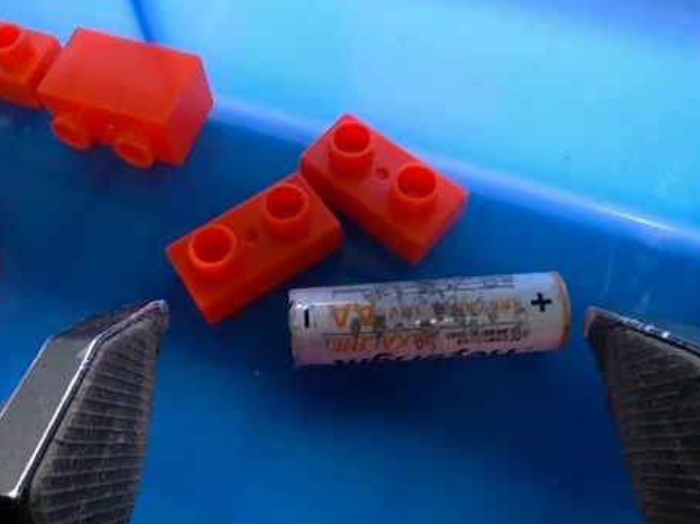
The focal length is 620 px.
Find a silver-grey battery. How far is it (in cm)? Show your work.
Pixel: (426, 320)
Opposite edges: (290, 327), (569, 310)
Apparent span = sqrt((569 - 290)^2 + (327 - 310)^2) = 280 px
Actual span: about 5.1 cm
Depth = focal length * actual span / apparent span = 620 * 5.1 / 280 = 11.3 cm
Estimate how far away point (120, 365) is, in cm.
7.9
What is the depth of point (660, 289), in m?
0.125
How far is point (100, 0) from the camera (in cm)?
13.3
